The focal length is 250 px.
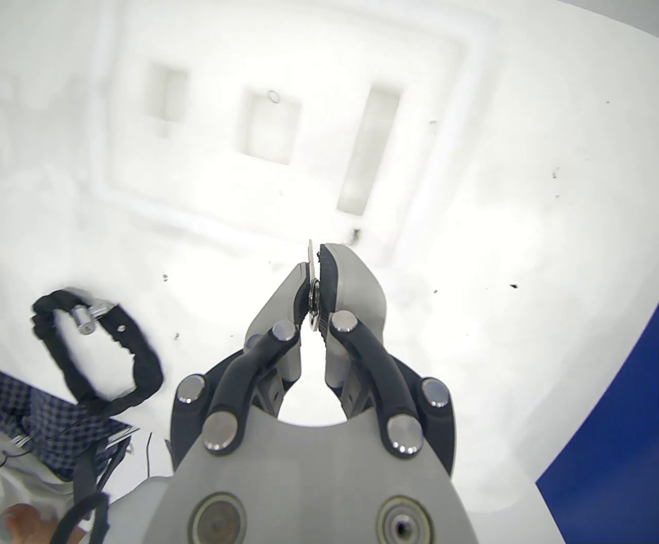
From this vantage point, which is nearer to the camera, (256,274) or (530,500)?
(256,274)

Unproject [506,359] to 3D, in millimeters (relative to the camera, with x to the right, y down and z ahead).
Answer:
(204, 109, 261)

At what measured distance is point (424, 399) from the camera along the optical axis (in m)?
0.070

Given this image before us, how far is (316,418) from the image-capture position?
1.074 ft

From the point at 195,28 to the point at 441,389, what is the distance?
0.935 feet

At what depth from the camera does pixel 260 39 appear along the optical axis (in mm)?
181

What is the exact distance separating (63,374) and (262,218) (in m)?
0.420

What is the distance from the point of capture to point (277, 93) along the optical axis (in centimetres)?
19.1

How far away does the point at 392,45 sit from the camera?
0.173 metres

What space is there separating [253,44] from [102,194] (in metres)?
0.191

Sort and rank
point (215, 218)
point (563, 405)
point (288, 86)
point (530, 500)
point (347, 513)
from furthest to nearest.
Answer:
point (530, 500), point (563, 405), point (215, 218), point (288, 86), point (347, 513)

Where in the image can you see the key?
[310,254]

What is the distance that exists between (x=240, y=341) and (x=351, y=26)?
328 millimetres

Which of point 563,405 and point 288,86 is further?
point 563,405

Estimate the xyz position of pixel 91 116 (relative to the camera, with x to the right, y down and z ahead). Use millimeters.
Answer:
(-205, -129, 203)

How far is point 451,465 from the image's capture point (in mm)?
58

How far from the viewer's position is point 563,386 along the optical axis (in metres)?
0.260

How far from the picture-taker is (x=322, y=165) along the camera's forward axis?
0.201m
